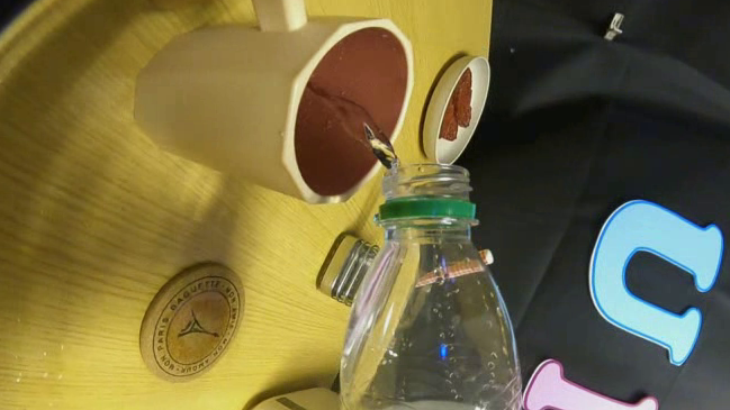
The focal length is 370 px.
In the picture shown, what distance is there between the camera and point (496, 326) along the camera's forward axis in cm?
9.2

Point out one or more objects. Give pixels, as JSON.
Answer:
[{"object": "cup", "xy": [270, 102]}, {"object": "wooden table", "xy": [46, 208]}]

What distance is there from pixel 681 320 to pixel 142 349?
31.65 inches

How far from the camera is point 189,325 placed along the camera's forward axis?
0.222 metres

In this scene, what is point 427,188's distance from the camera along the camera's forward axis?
108mm

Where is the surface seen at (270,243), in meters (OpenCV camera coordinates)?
(-0.078, 0.032, 0.294)

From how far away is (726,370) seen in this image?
398 millimetres

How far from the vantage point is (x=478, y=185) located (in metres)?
0.682

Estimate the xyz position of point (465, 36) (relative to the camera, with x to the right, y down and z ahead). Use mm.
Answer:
(126, -295, 480)

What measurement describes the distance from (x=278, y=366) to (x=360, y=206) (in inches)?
8.80

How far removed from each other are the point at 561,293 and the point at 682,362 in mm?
312

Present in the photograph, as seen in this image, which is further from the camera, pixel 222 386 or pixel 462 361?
pixel 222 386

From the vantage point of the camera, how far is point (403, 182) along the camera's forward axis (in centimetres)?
11.0

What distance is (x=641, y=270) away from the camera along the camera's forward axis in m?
0.535

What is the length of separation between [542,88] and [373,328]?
33.58 inches

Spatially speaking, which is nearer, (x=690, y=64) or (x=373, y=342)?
(x=373, y=342)

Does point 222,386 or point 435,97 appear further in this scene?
point 435,97

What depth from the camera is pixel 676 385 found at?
1.392ft
